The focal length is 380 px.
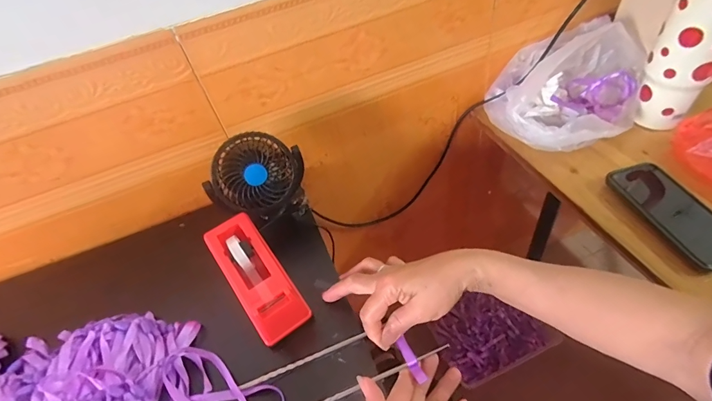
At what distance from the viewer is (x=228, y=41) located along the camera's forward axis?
47.2 cm

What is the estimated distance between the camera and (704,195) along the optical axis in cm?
49.0

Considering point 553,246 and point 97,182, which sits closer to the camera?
point 97,182

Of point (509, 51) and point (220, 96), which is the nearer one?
point (220, 96)

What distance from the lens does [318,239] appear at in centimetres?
52.9

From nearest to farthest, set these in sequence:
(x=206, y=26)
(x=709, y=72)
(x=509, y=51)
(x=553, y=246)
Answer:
(x=206, y=26) < (x=709, y=72) < (x=509, y=51) < (x=553, y=246)

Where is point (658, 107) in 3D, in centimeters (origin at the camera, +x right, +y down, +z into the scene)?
(45.5, -14.0, 56.3)

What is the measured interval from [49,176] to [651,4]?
923mm

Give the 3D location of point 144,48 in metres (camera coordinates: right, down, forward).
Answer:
(-0.249, -0.179, 0.445)

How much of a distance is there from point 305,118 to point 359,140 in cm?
12.0

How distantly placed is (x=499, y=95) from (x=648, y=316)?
1.456 feet

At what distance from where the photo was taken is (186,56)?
465 mm

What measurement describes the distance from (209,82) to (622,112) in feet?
2.002

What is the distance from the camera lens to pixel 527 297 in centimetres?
36.5

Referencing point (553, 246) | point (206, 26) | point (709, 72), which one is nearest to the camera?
point (206, 26)

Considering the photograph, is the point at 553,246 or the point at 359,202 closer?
the point at 359,202

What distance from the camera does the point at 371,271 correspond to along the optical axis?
42.7 cm

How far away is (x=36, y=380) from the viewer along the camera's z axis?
412mm

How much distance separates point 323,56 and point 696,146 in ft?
1.731

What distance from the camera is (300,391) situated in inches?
15.57

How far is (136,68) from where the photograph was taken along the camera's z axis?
0.453 meters

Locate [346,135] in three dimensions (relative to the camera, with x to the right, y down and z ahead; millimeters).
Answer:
(-17, -116, 669)

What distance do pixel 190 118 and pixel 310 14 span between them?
0.701ft
